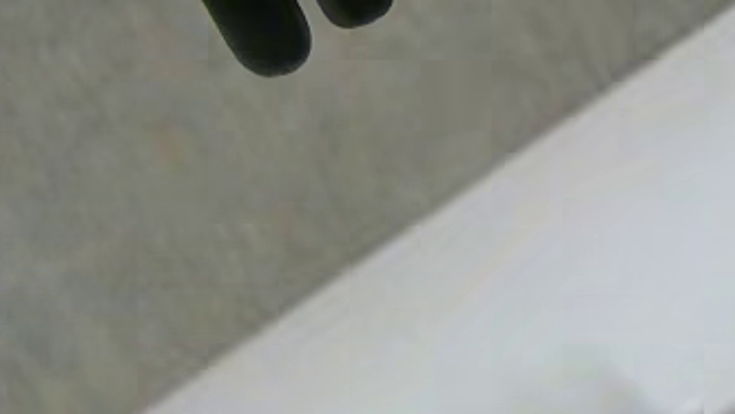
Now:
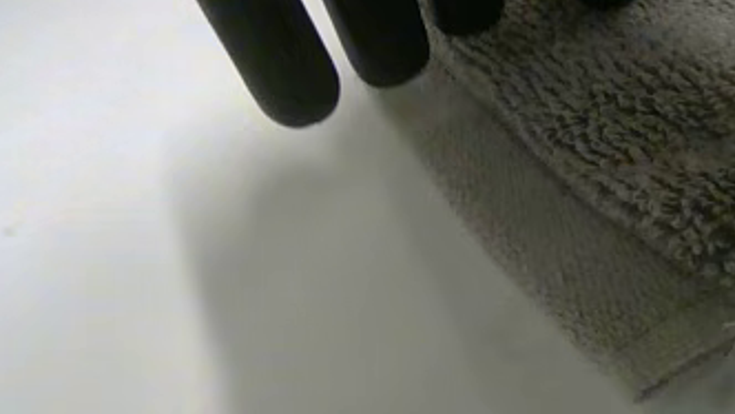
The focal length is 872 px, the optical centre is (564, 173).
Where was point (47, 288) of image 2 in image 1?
out of view
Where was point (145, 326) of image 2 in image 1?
out of view
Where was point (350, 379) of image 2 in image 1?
out of view
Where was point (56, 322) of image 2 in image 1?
out of view
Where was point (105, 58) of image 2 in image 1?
out of view
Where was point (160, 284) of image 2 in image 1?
out of view
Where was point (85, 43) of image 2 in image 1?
out of view
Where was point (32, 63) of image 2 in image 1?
out of view
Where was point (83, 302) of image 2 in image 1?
out of view
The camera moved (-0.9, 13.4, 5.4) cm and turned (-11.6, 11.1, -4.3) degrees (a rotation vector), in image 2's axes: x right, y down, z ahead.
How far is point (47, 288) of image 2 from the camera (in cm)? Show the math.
Match in image 1: out of view, so can't triangulate
Depth ≈ 16.9 cm
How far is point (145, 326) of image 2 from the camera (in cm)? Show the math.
Match in image 1: out of view, so can't triangulate
Depth ≈ 14.9 cm
